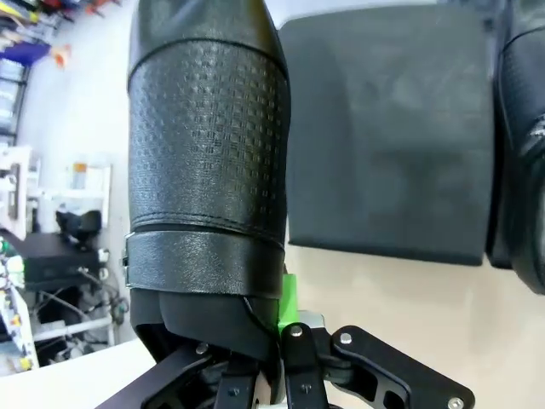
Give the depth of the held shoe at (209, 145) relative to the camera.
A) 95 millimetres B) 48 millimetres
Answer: A) 95 millimetres
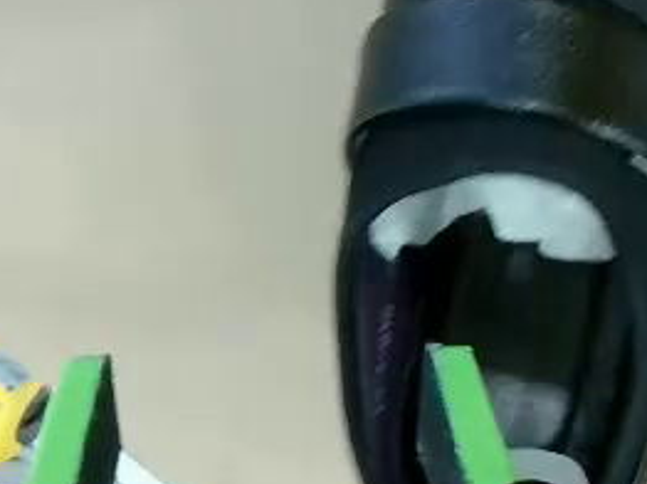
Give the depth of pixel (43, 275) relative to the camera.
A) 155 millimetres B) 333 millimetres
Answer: B) 333 millimetres
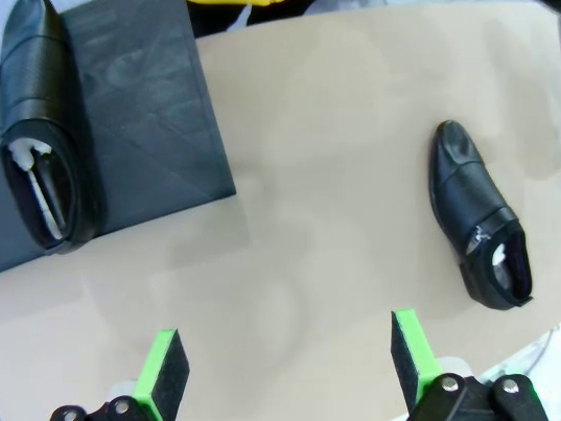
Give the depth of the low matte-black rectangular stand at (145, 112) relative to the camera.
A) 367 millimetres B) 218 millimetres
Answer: A) 367 millimetres
